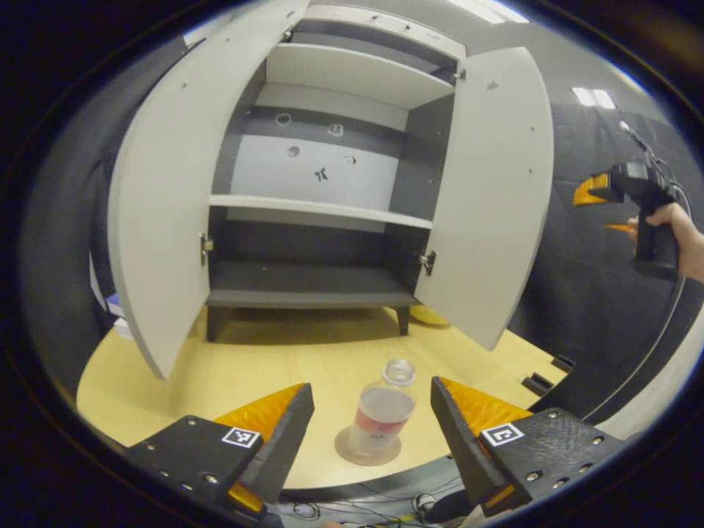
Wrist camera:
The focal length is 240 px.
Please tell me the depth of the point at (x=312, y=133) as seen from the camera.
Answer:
23.3 inches
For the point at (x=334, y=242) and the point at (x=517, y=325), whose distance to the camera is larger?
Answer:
The point at (x=517, y=325)
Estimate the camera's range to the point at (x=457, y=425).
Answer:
2.9 inches
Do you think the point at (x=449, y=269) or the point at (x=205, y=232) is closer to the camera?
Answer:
The point at (x=205, y=232)
